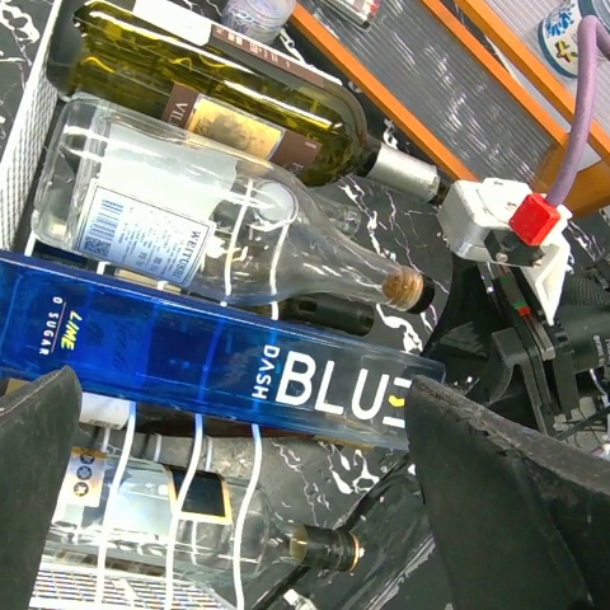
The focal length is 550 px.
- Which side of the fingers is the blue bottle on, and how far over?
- left by 0.028 m
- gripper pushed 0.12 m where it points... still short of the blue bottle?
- no
